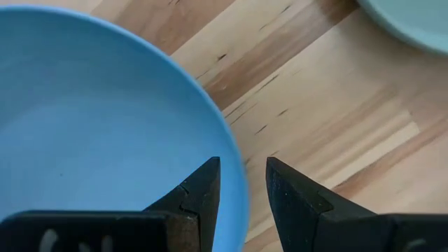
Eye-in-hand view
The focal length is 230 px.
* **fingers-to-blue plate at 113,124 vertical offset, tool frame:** Up 0.9 cm.
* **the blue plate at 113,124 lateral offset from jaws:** Left 8.0 cm.
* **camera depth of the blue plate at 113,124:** 14.0 cm.
